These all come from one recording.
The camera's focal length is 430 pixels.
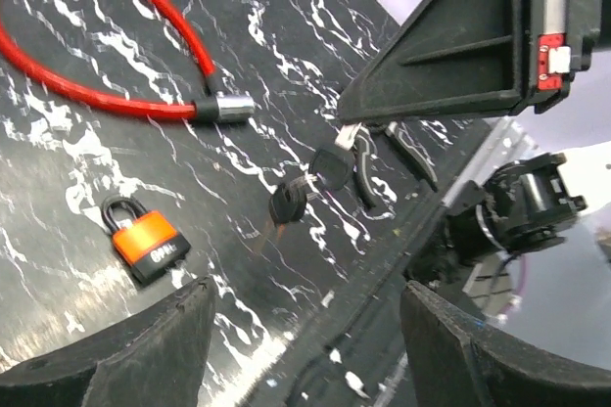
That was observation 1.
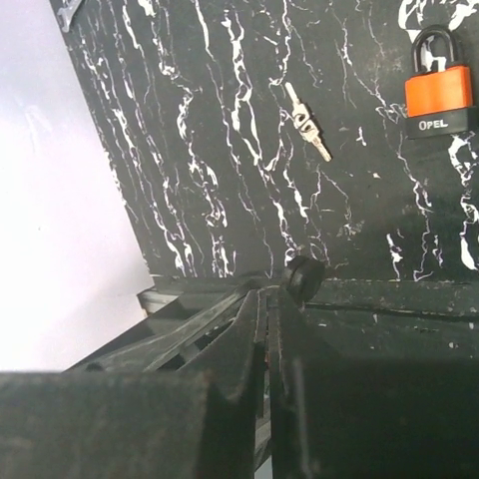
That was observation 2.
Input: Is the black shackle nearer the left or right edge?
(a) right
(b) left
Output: (a)
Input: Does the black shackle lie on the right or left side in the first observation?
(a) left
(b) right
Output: (a)
